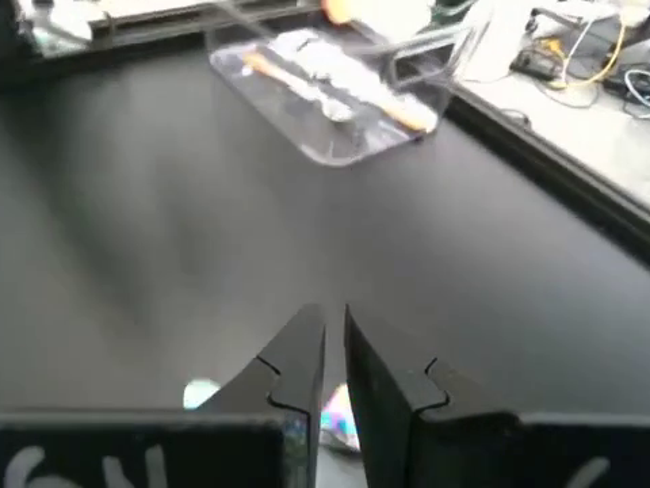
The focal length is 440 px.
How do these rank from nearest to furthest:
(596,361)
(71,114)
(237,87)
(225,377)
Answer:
(225,377) → (596,361) → (71,114) → (237,87)

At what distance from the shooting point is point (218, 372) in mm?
239

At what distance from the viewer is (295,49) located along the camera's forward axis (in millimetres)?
483

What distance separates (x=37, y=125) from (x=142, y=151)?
0.10 m

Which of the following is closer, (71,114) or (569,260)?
(569,260)

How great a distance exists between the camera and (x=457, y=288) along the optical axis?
30.0 cm

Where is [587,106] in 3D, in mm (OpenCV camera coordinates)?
(1222, -644, 2139)

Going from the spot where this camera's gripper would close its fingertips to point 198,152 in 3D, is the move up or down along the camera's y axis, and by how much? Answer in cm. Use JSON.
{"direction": "up", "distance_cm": 9.6}

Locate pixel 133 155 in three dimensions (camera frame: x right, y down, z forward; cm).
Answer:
(-16.0, -7.4, 35.5)

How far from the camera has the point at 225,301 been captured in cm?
27.0

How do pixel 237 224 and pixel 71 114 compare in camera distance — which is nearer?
pixel 237 224

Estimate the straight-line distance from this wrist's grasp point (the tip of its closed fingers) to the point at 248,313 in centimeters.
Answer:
16.6

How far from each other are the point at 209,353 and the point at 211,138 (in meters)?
0.21

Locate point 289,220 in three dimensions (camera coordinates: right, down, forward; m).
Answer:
(-0.027, -0.017, 0.325)

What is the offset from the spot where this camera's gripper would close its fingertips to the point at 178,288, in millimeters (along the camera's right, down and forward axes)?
(-96, 9, 163)

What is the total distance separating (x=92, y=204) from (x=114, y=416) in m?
0.32

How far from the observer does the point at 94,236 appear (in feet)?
0.96

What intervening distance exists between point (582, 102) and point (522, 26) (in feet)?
2.81

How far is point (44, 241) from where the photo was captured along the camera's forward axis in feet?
0.93

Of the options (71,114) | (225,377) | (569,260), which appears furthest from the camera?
(71,114)

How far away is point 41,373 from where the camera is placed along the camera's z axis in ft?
0.74

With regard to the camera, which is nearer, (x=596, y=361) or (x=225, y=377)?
(x=225, y=377)

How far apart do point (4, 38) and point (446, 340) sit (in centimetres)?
44.9

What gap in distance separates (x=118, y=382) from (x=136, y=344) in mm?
23

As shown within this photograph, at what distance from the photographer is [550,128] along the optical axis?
1.98 m

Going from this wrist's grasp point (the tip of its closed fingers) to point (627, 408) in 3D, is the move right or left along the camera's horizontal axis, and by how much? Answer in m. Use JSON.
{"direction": "right", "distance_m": 0.165}

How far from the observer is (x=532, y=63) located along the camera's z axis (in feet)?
7.58
